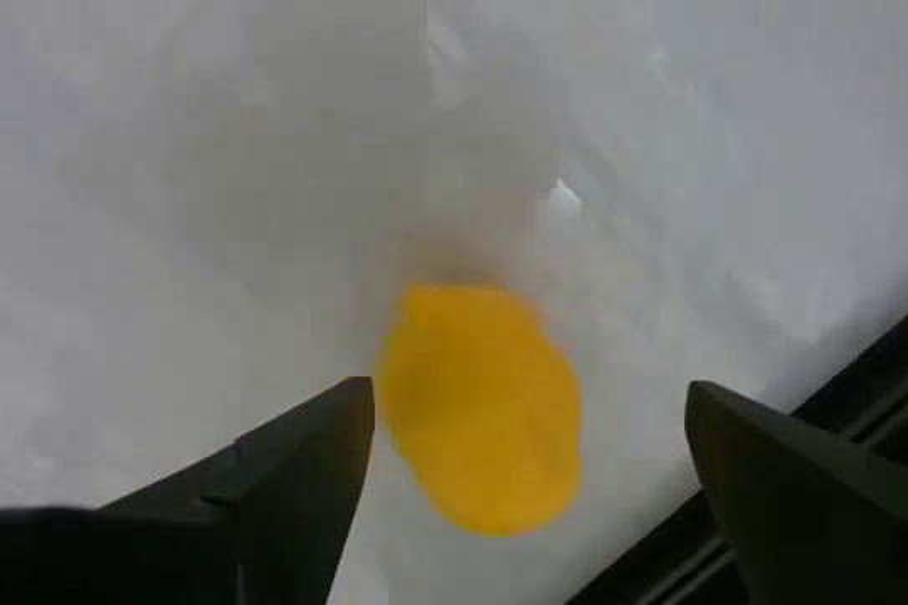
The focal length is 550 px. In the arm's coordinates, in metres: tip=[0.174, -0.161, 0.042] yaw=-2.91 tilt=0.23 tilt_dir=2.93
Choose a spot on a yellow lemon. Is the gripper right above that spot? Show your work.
Yellow lemon: at (476, 394)
Going straight down, the gripper lands at: (491, 307)
Offset right in the image ~ -0.006 m
Offset up in the image ~ -0.017 m
Image right, in the arm's axes = (cos(yaw), sin(yaw)) = (cos(-2.91), sin(-2.91)) = (-0.973, -0.230)
Image up, in the arm's axes = (-sin(yaw), cos(yaw)) = (0.230, -0.973)
Move = offset right * image right + offset up * image up = -0.006 * (-0.973, -0.230) + (-0.017) * (0.230, -0.973) = (0.002, 0.018) m
New position = tip + move = (0.174, -0.161) + (0.002, 0.018) = (0.176, -0.143) m
Length of the move = sqrt(0.002**2 + 0.018**2) = 0.018 m
Lined up (within 0.02 m)? 0.018 < 0.02, so yes
